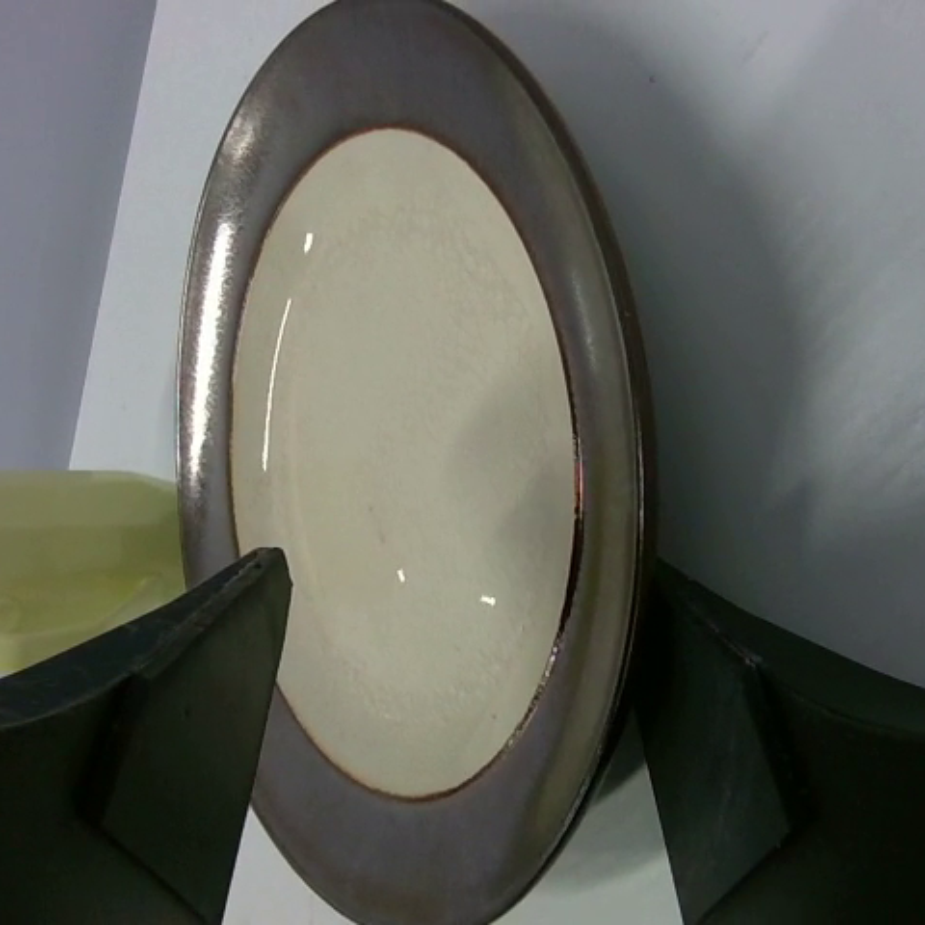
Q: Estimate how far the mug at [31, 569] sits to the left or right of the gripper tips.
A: left 158 millimeters
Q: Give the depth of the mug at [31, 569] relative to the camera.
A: 284 millimeters
